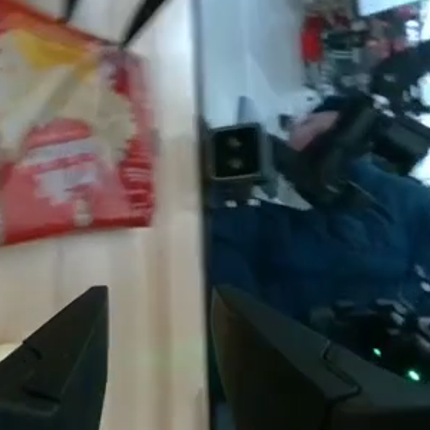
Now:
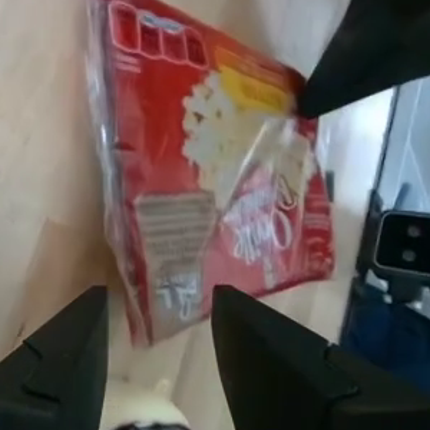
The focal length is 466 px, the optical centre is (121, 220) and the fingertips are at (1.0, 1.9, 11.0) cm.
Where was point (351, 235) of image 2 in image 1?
[187, 159]
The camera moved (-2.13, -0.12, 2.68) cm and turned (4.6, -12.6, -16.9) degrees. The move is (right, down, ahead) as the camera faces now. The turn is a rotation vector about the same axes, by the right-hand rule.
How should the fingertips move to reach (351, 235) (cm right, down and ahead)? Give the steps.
Match in image 1: (187, 159)
Lens distortion: small
Without the rotation = (187, 159) rotated by (-4.6, 12.6, 16.9) degrees = (305, 232)
Shift in x = 305 - 351 = -46 px
Pixels from centre = 305 - 121 = 184 px
Depth = (focal length × move right - pixels from centre × move ahead) / shift = (466 × (-2.13) - 184 × 2.68) / (-46) = (-992.58 - 493.12) / (-46) = -1485.7 / (-46) = 32.3 cm
Right of the camera ≈ 16.1 cm
Down from the camera ≈ 1.1 cm
From the fingertips = (right, down, depth) - fingertips = (16.1, 1.1, 32.3) - (1.0, 1.9, 11.0) = (15.1, -0.8, 21.3) cm
If I closed now, would that point be between the fingertips? no
